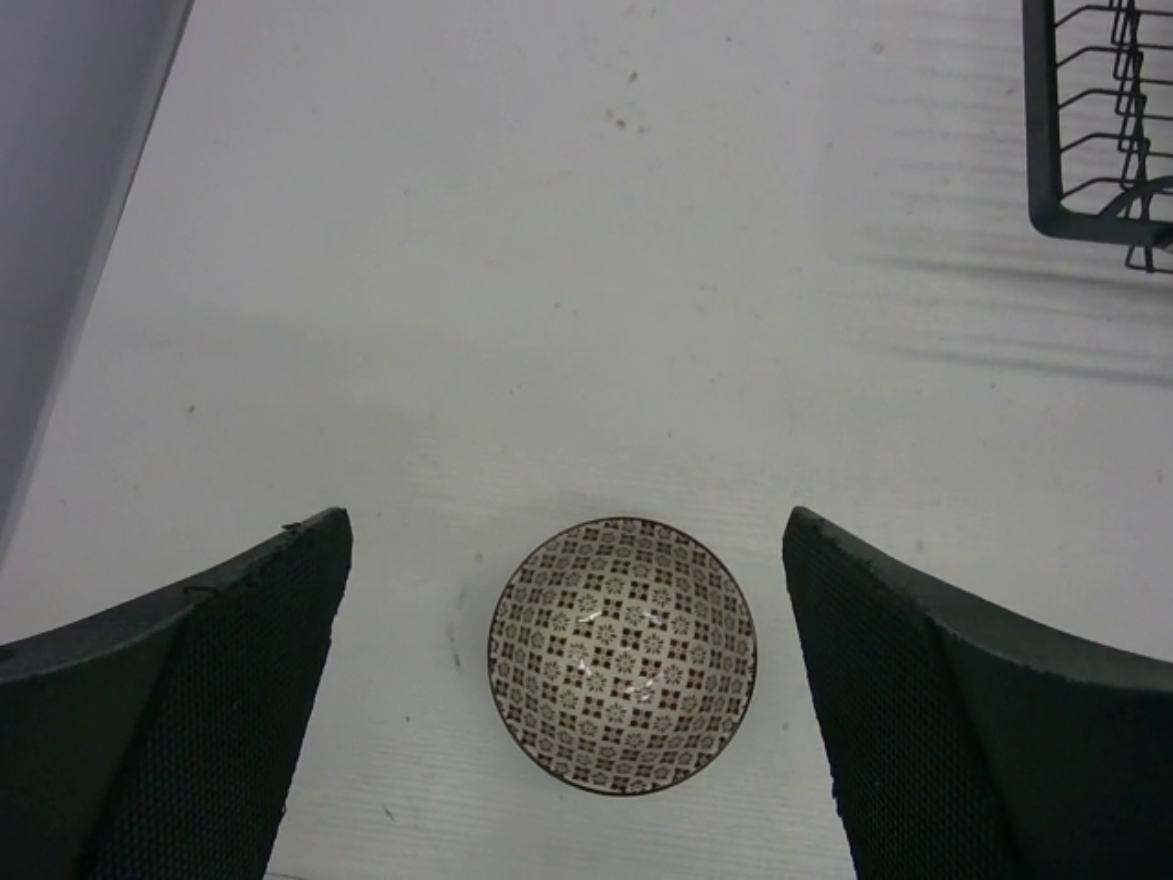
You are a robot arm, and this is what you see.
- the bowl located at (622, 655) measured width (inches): 4.6
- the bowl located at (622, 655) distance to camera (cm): 35.6
